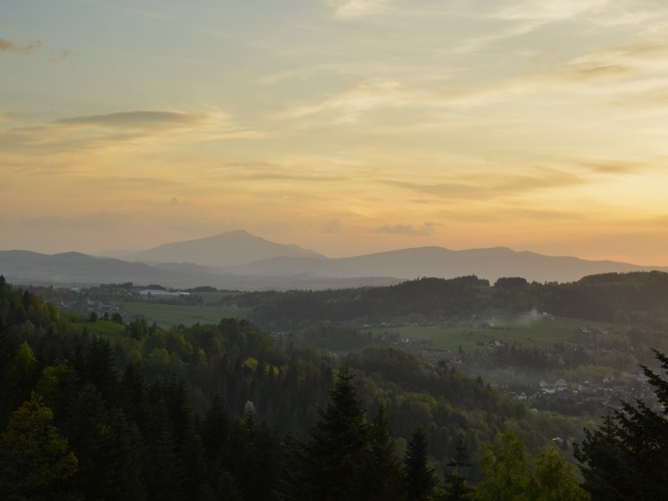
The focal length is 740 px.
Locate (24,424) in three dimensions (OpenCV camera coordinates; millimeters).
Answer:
(-17816, 10005, 42855)

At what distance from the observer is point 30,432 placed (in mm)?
42627

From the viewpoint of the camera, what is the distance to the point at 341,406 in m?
38.0

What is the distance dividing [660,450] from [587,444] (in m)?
31.7

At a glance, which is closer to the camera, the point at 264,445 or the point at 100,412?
the point at 100,412

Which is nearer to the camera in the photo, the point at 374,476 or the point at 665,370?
the point at 665,370

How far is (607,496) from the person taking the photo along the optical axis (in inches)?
1044

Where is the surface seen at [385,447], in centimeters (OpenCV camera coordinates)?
(294, 1129, 4216)

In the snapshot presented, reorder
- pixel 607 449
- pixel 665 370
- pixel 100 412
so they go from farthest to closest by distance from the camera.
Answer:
pixel 100 412 → pixel 607 449 → pixel 665 370

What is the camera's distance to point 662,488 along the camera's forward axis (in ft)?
78.2

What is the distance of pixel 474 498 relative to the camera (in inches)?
1771

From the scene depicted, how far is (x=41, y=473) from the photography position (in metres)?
42.0

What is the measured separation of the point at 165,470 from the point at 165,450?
1.88 m

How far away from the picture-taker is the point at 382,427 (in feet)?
142

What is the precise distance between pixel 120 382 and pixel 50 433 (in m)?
34.3

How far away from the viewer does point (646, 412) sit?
27088mm

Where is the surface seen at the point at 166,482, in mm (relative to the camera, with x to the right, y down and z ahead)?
(-14268, 19770, 63221)

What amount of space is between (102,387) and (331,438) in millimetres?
45371

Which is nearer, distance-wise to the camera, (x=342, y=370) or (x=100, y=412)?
(x=342, y=370)

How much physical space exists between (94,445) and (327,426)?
1886cm

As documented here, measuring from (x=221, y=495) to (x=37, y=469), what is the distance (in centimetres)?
2101

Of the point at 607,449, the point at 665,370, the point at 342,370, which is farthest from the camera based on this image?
the point at 342,370

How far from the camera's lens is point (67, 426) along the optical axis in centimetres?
4876
